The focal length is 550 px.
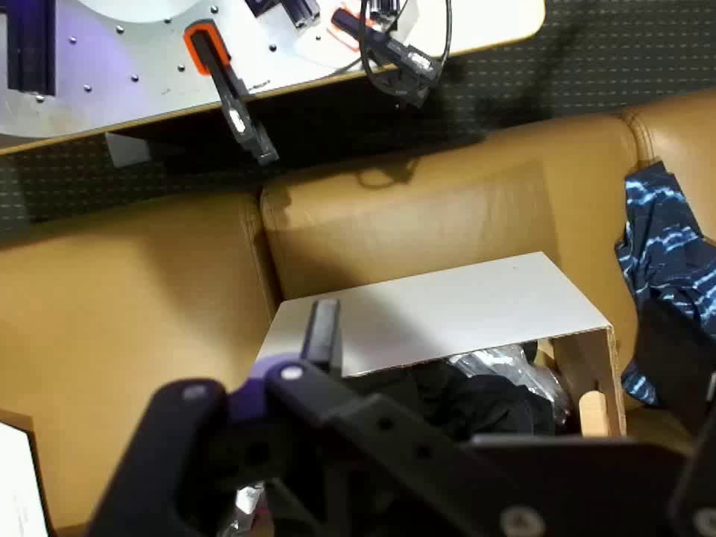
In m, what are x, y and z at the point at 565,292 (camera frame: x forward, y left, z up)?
(0.622, -0.241, -0.028)

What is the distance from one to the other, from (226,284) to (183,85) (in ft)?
1.242

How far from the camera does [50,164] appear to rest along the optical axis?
1.227 metres

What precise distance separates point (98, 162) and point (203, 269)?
1.889 feet

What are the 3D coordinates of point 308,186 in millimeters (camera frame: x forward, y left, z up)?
(820, 73, 123)

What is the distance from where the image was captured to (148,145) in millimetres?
1198

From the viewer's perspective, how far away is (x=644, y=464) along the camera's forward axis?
0.291 feet

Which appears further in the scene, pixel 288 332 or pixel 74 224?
pixel 74 224

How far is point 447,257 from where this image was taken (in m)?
0.817

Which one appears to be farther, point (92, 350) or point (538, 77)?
point (538, 77)

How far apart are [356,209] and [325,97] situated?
1.650 ft

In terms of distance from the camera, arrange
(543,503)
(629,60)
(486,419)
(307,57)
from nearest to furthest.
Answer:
(543,503) < (307,57) < (486,419) < (629,60)

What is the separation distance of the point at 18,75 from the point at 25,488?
2.023ft

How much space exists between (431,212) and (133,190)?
0.725 m

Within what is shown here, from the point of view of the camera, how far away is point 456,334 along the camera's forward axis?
584 mm

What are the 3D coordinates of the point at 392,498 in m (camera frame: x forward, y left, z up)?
(0.083, -0.005, -0.035)

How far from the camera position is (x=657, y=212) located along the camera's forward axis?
81.0 cm

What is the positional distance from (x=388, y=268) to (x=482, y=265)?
0.138 meters

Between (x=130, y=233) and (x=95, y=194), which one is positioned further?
(x=95, y=194)

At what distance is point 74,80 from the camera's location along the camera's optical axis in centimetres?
47.8

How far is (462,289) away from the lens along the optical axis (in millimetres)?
710

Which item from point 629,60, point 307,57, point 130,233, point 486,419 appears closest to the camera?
point 307,57

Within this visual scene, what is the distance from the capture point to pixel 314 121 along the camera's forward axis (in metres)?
1.213
